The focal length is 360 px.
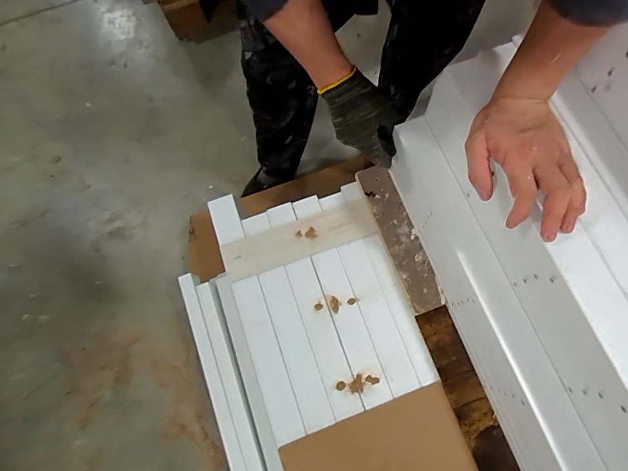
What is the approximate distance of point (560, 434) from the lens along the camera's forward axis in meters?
0.364

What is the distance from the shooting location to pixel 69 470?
0.895 metres

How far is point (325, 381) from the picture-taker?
55.3 centimetres

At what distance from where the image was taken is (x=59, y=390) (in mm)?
966

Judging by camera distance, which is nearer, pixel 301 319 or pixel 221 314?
pixel 301 319

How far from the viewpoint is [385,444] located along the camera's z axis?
515mm

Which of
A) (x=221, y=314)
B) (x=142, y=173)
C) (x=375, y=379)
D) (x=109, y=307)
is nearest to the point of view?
(x=375, y=379)

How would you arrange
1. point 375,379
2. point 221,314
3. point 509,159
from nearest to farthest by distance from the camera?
point 509,159, point 375,379, point 221,314

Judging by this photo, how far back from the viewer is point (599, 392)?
0.330 metres

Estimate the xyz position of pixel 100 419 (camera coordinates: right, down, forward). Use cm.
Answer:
(-51.4, 44.6, 91.9)

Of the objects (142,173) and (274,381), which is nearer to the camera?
(274,381)

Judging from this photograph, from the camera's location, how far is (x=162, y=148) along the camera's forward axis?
3.849ft

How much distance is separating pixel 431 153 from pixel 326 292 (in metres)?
0.274

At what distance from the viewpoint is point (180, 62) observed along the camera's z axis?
126.6 cm

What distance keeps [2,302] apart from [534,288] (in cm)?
129.5

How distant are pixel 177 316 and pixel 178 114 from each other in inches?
25.80

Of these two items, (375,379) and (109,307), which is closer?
(375,379)

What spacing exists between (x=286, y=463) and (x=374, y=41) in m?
1.323

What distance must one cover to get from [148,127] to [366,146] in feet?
3.153

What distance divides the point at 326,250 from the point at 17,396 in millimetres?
924

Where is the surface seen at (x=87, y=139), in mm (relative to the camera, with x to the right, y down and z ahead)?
(-704, -298, 1192)

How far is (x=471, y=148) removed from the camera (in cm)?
35.0

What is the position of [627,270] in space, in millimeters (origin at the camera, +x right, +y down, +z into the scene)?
(306, 34, 322)
